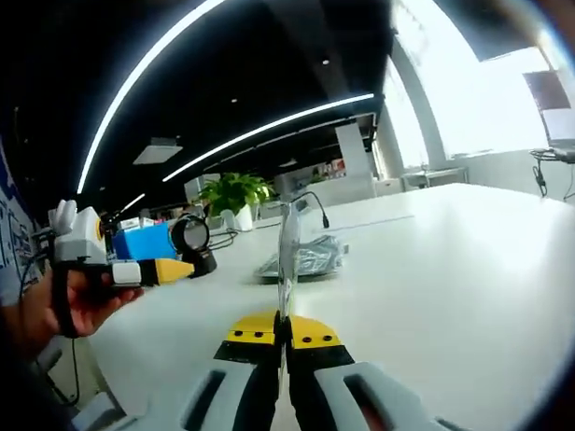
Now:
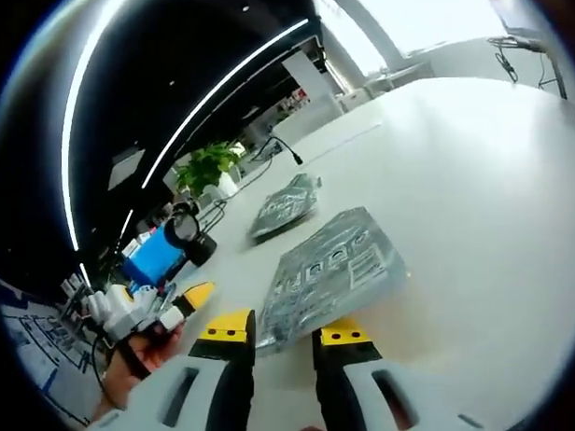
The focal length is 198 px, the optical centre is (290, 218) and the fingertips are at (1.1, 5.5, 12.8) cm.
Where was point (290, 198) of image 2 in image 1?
[312, 254]
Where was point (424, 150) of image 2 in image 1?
[446, 249]
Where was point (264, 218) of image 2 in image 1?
[278, 263]
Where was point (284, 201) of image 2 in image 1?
[305, 254]
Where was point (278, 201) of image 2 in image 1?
[299, 252]
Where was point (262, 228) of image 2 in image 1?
[274, 270]
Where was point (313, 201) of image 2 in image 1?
[337, 264]
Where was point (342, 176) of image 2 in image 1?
[369, 251]
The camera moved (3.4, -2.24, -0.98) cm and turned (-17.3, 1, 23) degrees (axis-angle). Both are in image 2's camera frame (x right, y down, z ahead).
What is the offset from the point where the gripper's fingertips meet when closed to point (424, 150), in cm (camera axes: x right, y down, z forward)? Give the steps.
In image 1: (446, 249)
Lens distortion: too large to triangulate
Estimated depth ~ 22.0 cm
Right of the camera ~ 18.7 cm
Down from the camera ~ -9.5 cm
Offset = (right, down, depth) - fingertips = (18.7, -9.5, 22.0) - (1.1, 5.5, 12.8) = (17.6, -15.0, 9.2) cm
Between the fingers? no
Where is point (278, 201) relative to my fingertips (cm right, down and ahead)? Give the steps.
In image 1: (299, 252)
Lens distortion: small
With the camera's turn undone = (299, 252) rotated by (17.3, -1, -23) degrees = (296, 188)
Shift in x = 296 - 278 = 18 px
Pixels from centre = 296 - 290 = 6 px
Depth = (focal length * move right - pixels from centre * move ahead) / shift = (198 * 3.4 - 6 * (-0.98)) / 18 = (673.2 - (-5.88)) / 18 = 679.08 / 18 = 37.7 cm
Right of the camera = (x - centre x) * depth / focal length = (278 - 290) * 37.7 / 198 = -2.3 cm
Down from the camera = (y - centre y) * depth / focal length = (201 - 218) * 37.7 / 198 = -3.2 cm
Offset = (right, down, depth) - fingertips = (-2.3, -3.2, 37.7) - (1.1, 5.5, 12.8) = (-3.4, -8.7, 24.9) cm
Between the fingers? no
